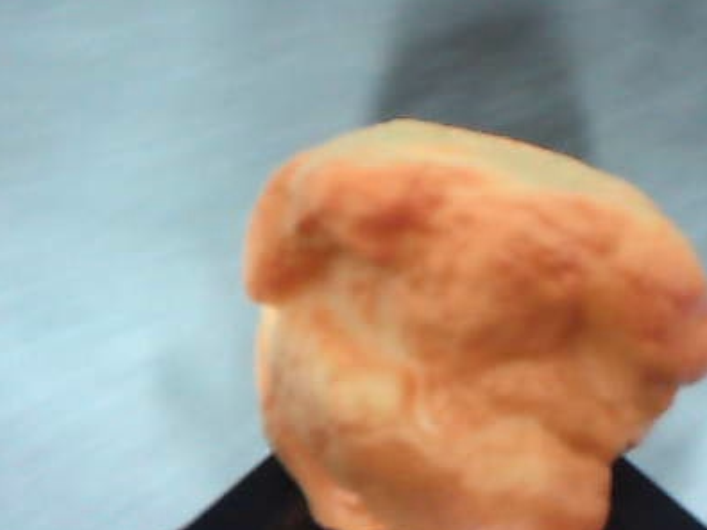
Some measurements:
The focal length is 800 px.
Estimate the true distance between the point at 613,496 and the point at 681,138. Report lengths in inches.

roughly 2.4 in

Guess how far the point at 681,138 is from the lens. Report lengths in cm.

roughly 12.1 cm

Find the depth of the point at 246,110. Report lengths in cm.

roughly 13.7 cm

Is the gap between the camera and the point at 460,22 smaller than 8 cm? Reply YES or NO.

NO

